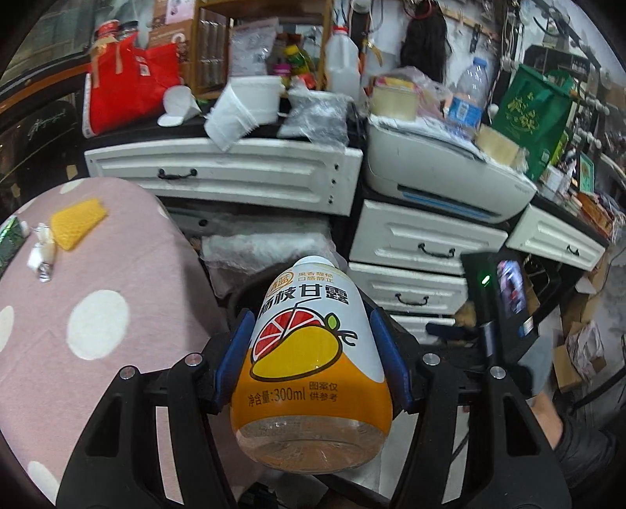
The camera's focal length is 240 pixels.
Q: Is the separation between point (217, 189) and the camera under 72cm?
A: Yes.
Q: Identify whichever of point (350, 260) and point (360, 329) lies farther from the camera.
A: Point (350, 260).
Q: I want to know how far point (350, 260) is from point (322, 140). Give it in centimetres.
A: About 33.0cm.
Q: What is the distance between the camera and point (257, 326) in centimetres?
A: About 10.0cm.
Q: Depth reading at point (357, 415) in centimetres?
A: About 6.2cm.
